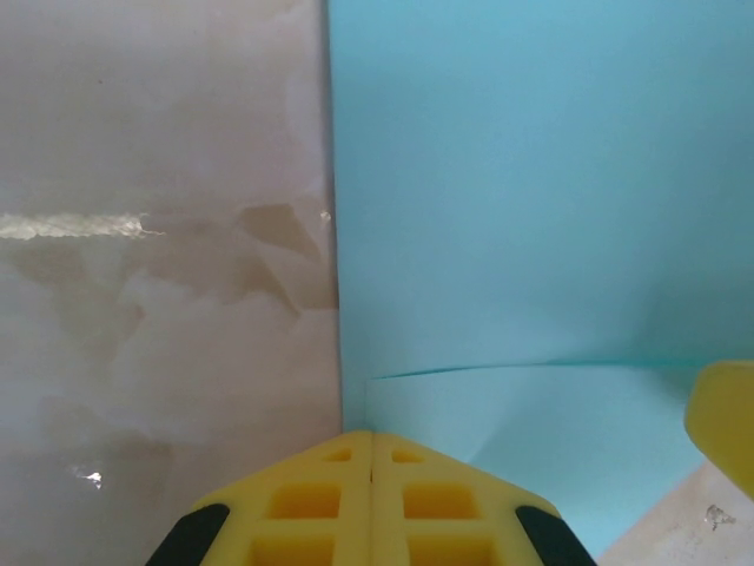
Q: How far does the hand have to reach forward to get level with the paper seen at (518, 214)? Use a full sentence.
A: The approach depth from the fingertips to the paper seen at (518, 214) is about 1 inch.
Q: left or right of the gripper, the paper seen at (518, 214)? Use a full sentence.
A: For alignment with the paper seen at (518, 214), the direction of travel is right.
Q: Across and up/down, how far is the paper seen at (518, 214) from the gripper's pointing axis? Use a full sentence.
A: To line the gripper up with the paper seen at (518, 214) in its own frame, it should move 0.029 m to the right and 0.044 m up.
